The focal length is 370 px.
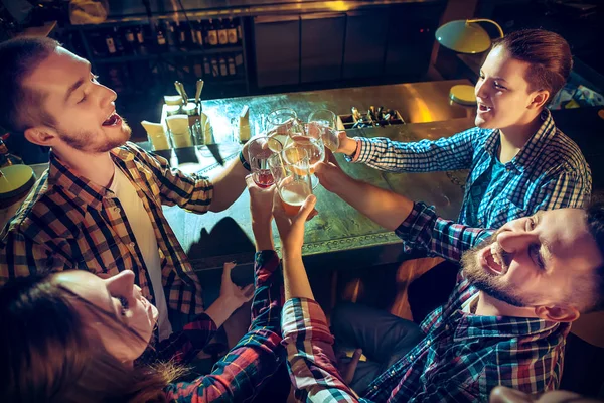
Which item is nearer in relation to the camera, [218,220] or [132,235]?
[132,235]

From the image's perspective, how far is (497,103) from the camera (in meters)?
1.91

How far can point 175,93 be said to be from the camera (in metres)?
5.77

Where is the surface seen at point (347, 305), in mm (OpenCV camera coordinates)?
(288, 656, 2338)

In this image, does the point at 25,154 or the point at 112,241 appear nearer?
the point at 112,241

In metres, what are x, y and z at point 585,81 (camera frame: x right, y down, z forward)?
(2.82, -1.20, 3.70)

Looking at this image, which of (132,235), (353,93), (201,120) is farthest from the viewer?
(353,93)

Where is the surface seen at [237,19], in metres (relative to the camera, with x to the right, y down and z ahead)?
(-0.95, -2.66, 5.43)

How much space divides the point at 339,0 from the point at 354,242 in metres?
4.46

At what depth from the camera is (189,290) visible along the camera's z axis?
6.44 ft

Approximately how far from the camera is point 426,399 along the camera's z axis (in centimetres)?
139

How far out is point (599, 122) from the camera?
2877 mm

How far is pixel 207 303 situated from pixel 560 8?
681cm

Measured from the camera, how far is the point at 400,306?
270cm

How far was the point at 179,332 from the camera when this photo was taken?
169 centimetres

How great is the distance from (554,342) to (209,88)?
551 centimetres

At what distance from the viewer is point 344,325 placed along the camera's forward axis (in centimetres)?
224

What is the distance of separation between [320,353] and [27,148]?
4.65 meters

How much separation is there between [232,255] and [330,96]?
6.35 feet

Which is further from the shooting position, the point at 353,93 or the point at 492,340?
the point at 353,93

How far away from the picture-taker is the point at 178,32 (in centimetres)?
530

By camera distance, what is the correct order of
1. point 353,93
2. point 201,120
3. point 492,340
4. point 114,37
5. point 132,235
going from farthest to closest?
1. point 114,37
2. point 353,93
3. point 201,120
4. point 132,235
5. point 492,340

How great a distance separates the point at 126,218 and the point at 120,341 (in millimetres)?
736
